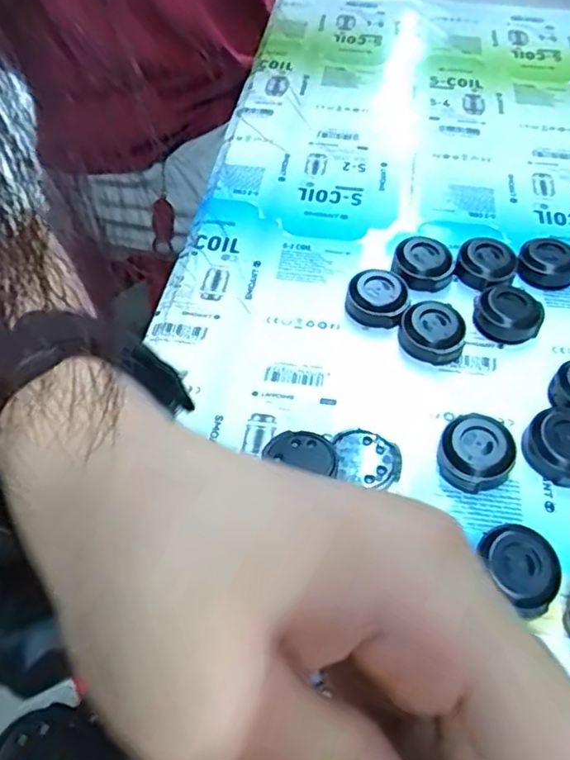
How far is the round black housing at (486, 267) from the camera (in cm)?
32.9
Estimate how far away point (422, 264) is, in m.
0.321
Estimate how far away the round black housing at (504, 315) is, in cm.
30.8
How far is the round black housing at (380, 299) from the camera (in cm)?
31.2
